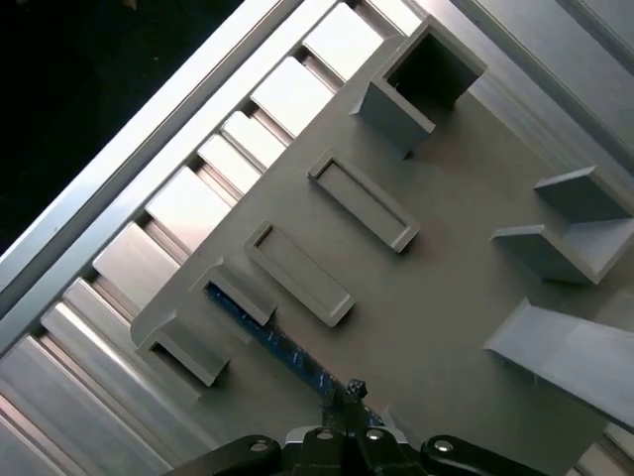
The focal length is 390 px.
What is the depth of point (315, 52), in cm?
20.4
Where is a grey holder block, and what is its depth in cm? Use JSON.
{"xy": [342, 180], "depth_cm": 18.7}
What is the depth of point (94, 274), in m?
0.204
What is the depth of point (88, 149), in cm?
99.5
